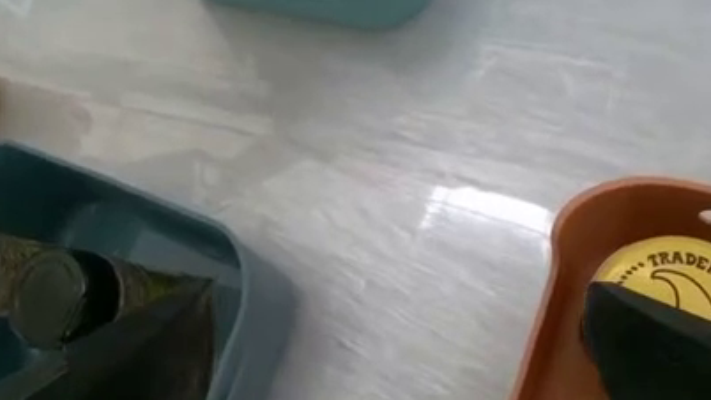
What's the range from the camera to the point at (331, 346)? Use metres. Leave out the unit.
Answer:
0.316
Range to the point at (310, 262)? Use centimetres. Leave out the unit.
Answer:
33.2
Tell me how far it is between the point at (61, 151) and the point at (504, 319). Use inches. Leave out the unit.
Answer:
13.2
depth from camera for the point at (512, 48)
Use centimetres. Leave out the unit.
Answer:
32.2
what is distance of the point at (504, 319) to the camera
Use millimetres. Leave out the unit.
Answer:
289
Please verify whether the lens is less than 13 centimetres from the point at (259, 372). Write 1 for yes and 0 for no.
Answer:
0
